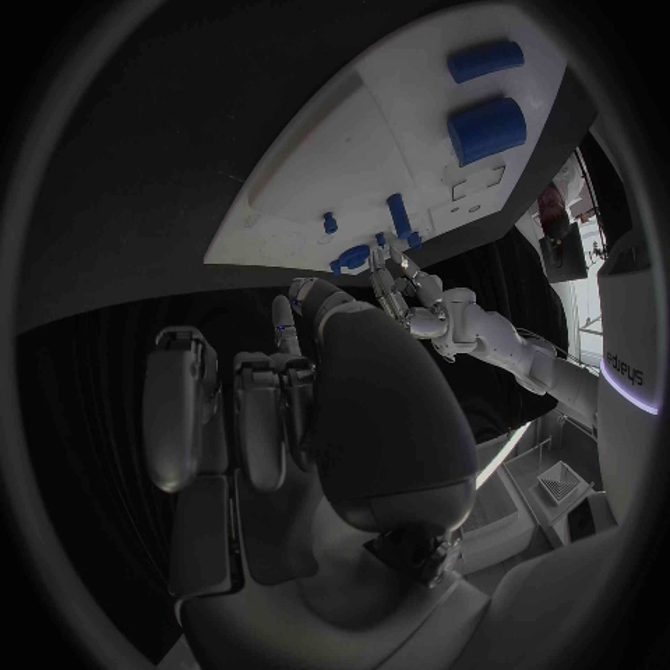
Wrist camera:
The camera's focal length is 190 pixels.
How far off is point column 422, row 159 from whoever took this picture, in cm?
Depth: 14cm.
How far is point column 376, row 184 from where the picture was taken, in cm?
15cm, roughly.
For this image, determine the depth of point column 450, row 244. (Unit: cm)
The depth is 47cm.
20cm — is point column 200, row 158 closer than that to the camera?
yes
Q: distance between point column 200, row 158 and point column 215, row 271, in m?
Roughly 0.16m.
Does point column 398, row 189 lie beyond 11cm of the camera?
yes
